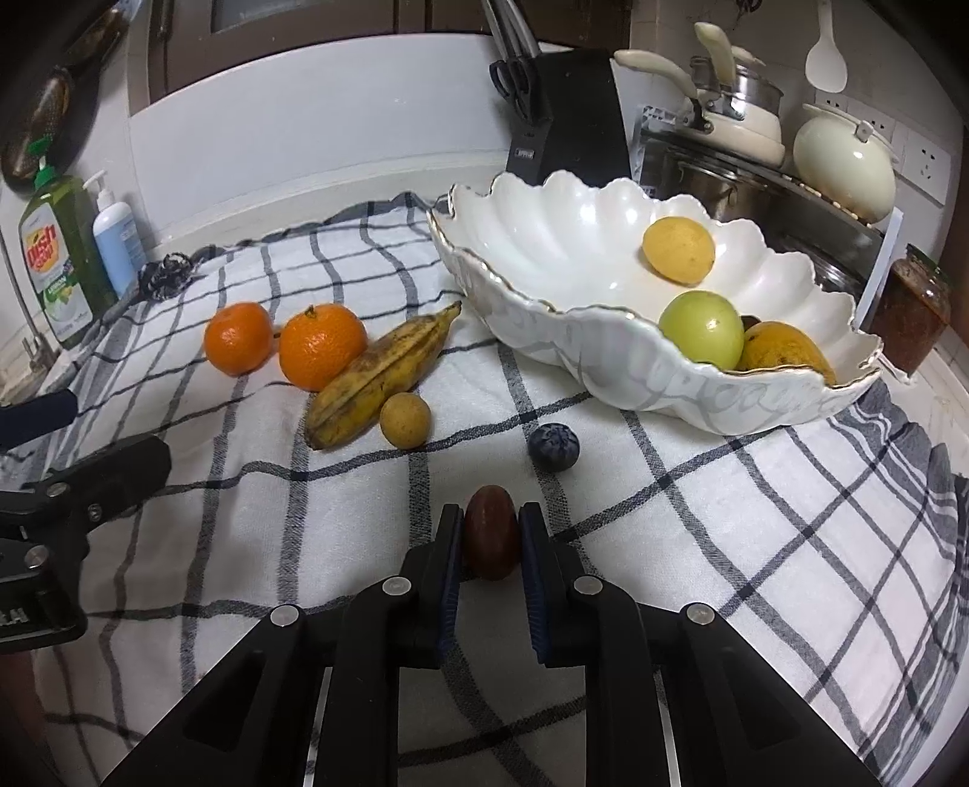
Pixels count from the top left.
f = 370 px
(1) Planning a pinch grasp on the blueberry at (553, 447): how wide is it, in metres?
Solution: The blueberry at (553, 447) is approximately 0.020 metres in width.
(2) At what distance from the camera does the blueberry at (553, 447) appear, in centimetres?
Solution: From the lens, the blueberry at (553, 447) is about 14.3 centimetres away.
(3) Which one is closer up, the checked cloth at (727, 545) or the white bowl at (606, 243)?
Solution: Depth-wise, of the checked cloth at (727, 545) and the white bowl at (606, 243), the nearer is the checked cloth.
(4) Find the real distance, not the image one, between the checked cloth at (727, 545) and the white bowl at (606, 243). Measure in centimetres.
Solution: distance from the checked cloth at (727, 545) to the white bowl at (606, 243) is roughly 26.0 centimetres
